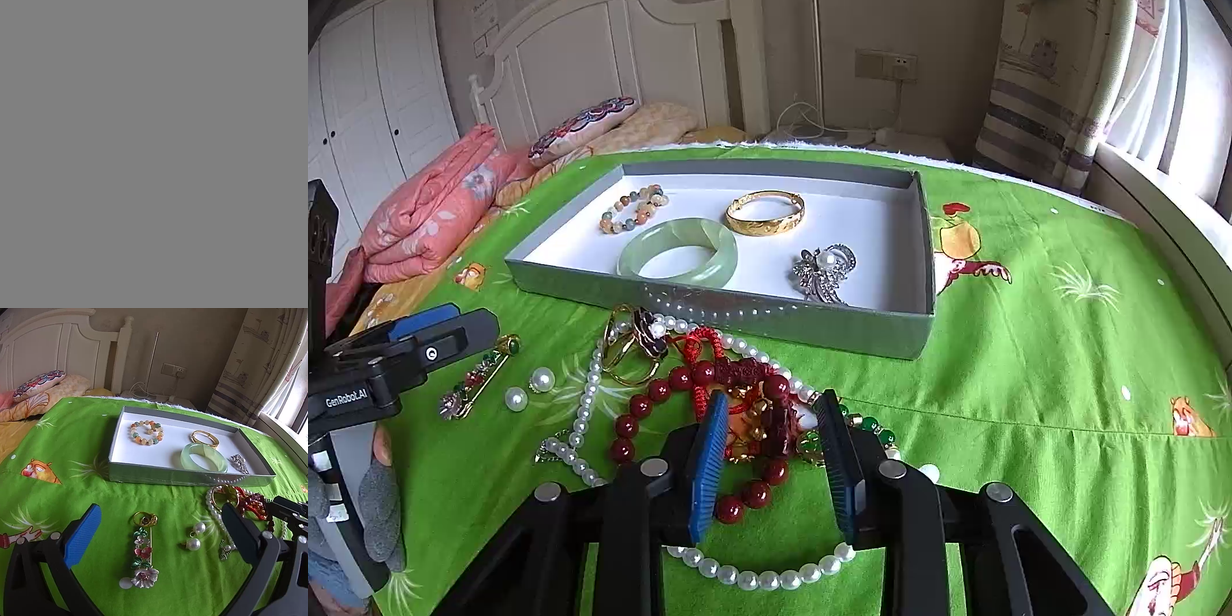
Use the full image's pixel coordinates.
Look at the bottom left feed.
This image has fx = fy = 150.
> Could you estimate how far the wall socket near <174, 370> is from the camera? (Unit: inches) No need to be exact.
about 35 in
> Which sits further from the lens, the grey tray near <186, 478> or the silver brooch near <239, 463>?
the silver brooch
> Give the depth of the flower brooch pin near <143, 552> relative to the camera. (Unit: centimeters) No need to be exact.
about 11 cm
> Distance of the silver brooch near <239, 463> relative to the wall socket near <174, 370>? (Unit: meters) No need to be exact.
about 0.92 m
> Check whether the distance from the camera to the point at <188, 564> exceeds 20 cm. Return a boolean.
false
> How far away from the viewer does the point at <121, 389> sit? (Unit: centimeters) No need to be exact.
about 95 cm
